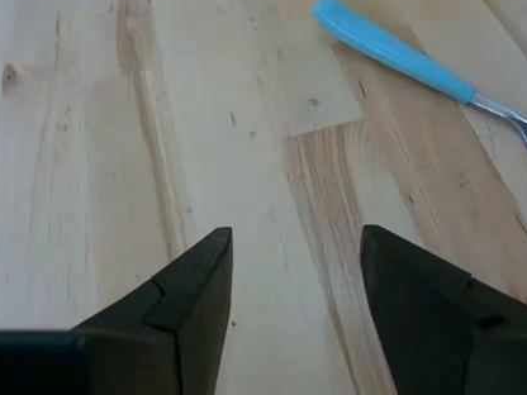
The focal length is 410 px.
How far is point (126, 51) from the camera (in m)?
0.22
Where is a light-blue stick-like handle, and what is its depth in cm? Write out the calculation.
Location: (351, 28)
Edges: (317, 5), (466, 102)
Apparent span = √((466 - 317)² + (102 - 5)²) = 178 px
Actual span ≈ 8.5 cm
Distance from the camera = focal length · actual span / apparent span = 410 · 8.5 / 178 = 19.6 cm
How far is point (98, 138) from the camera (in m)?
0.20
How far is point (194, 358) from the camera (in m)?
0.07
